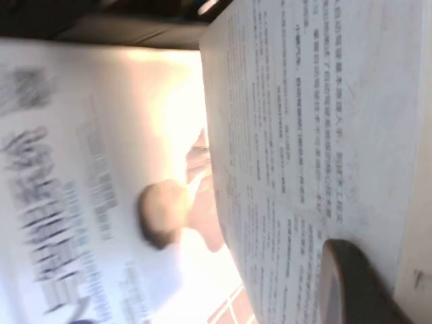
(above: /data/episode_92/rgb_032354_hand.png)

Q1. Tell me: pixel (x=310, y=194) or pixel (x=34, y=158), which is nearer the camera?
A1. pixel (x=310, y=194)

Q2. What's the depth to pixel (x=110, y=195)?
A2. 30.2 cm

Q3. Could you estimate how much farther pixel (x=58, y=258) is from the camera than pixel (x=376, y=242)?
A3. 12.3 cm

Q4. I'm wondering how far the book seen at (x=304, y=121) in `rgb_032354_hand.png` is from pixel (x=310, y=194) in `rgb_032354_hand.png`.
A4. 3.3 cm

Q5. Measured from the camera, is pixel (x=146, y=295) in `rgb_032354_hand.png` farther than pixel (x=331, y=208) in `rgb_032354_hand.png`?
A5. yes

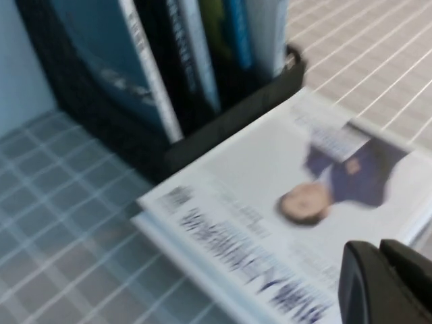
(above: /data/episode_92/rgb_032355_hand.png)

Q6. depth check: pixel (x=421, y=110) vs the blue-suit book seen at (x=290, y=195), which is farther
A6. pixel (x=421, y=110)

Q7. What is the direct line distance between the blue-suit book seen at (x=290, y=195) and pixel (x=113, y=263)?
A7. 21.5 cm

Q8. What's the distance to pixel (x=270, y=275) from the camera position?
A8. 38.5 cm

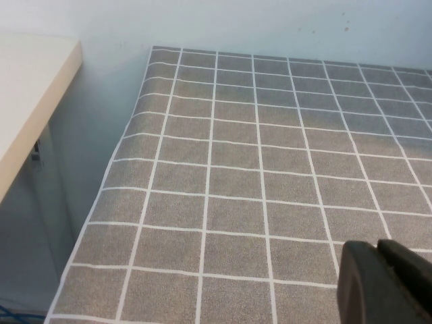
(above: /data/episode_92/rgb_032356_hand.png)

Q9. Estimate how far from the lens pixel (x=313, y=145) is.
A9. 45.0 cm

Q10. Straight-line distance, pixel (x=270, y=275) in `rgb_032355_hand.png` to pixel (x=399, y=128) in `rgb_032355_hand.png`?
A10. 31.6 cm

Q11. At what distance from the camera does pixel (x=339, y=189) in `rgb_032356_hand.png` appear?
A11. 39.3 cm

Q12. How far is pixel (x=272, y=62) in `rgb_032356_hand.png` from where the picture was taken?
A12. 61.7 cm

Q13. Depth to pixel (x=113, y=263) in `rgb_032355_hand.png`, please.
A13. 46.8 cm

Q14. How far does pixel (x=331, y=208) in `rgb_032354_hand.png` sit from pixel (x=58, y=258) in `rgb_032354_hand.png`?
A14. 17.6 cm

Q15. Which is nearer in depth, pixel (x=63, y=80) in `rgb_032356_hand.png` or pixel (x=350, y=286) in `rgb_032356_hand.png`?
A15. pixel (x=350, y=286) in `rgb_032356_hand.png`

